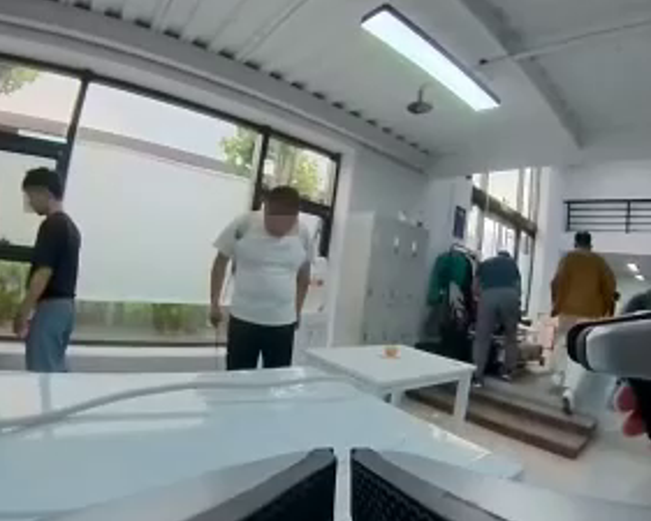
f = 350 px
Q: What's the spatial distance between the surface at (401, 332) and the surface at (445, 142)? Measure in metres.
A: 2.383m
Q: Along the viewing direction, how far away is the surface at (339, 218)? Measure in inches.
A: 154.9in
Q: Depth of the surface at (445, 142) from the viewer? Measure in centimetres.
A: 406.0cm
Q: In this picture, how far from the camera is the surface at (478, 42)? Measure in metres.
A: 2.157m
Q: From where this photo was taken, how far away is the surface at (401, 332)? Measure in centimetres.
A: 397.3cm
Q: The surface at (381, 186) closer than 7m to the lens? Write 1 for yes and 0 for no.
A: 1
